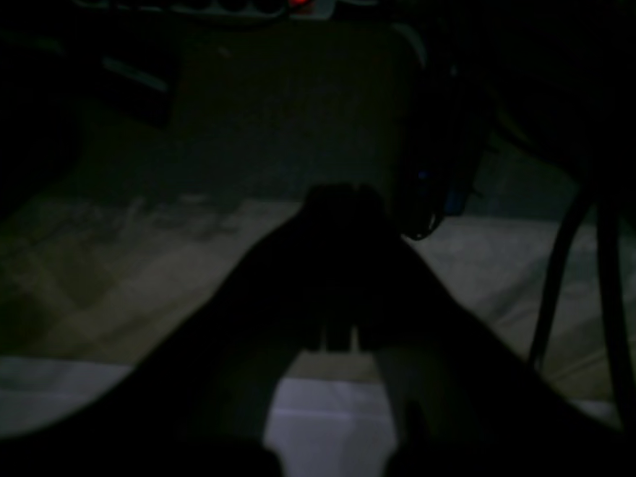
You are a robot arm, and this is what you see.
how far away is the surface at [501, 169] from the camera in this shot 63.9 centimeters
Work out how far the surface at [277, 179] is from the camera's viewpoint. 65.6 centimeters
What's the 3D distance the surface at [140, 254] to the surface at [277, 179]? 34.7 centimeters
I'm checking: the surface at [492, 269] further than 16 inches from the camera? yes
